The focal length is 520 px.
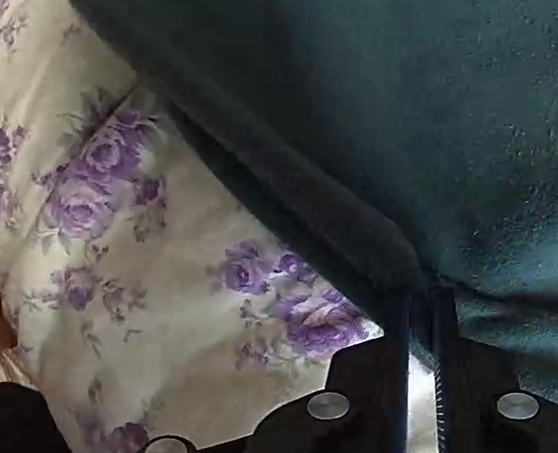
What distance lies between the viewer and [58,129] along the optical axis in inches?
7.97

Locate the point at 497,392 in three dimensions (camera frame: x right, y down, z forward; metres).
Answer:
(0.035, 0.029, 0.080)

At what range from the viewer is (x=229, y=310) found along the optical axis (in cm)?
16.3

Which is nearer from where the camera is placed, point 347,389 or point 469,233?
point 347,389

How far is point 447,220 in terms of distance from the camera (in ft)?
0.43

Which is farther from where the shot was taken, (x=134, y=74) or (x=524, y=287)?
(x=134, y=74)

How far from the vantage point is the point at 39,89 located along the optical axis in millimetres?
209

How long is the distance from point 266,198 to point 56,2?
0.486 ft

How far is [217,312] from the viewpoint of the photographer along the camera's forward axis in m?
0.17

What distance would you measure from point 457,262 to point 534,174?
3.0 cm

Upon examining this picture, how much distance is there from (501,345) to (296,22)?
0.11 metres

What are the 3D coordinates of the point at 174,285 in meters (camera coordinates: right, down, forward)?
(-0.036, 0.020, 0.173)

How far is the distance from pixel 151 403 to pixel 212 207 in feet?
0.24

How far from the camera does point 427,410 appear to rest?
0.432 ft

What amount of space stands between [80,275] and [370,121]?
0.12m

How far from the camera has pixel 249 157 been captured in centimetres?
15.0

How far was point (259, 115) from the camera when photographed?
15.3 centimetres

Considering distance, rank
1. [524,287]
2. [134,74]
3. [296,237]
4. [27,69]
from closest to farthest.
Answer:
[524,287] < [296,237] < [134,74] < [27,69]

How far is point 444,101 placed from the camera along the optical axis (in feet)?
0.44

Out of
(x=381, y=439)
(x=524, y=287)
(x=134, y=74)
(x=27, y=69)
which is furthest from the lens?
(x=27, y=69)

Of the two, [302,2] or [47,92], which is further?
[47,92]

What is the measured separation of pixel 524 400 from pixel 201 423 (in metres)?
0.12

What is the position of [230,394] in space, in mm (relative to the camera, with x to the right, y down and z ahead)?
(-17, 53, 161)
